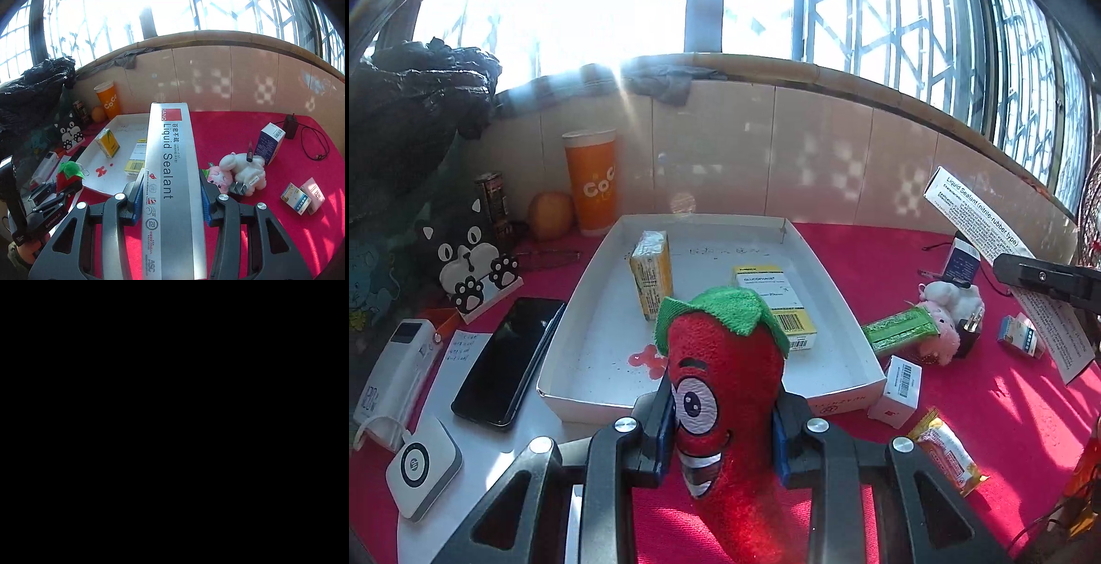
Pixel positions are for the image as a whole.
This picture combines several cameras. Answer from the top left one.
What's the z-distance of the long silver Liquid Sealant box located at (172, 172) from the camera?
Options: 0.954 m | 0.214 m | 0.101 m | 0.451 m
0.101 m
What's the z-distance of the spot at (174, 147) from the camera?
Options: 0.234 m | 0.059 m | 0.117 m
0.117 m
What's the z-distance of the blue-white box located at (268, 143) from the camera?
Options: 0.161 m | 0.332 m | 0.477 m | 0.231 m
0.231 m
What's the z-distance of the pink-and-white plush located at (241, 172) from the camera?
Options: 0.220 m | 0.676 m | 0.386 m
0.220 m
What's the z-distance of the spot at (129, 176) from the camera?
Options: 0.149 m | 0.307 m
0.307 m
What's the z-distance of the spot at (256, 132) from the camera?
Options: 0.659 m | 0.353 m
0.353 m
